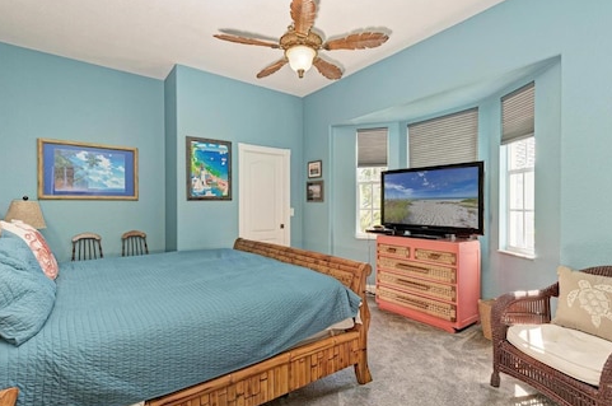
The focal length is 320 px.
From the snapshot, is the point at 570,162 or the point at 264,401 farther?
the point at 570,162

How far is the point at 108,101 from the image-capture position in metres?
3.79

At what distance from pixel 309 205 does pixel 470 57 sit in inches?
107

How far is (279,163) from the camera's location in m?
4.73

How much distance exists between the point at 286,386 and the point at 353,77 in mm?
3576

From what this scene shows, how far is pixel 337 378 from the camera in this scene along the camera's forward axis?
7.67ft

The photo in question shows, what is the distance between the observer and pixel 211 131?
13.3 ft

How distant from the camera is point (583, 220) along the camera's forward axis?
2314 millimetres

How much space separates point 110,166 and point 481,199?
4.05 m

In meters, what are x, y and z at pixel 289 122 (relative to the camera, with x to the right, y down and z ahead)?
(-0.25, -1.19, 4.83)

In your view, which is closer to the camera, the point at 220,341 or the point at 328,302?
the point at 220,341

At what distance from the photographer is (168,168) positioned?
13.3 ft

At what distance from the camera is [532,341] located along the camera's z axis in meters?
1.94

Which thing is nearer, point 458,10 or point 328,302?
point 328,302

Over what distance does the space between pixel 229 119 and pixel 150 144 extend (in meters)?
1.04

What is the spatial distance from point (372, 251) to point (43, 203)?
12.8 feet

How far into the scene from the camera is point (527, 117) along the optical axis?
305cm

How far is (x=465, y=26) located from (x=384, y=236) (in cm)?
221

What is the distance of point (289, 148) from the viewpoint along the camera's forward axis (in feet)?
15.8

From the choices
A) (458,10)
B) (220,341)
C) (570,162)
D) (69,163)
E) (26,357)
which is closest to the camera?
(26,357)

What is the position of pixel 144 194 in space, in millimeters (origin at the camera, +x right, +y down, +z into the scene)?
(-2030, -107, 4029)

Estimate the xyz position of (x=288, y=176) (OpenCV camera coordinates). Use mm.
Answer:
(-270, -391, 4807)

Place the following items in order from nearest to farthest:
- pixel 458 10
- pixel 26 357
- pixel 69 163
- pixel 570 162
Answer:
pixel 26 357
pixel 570 162
pixel 458 10
pixel 69 163
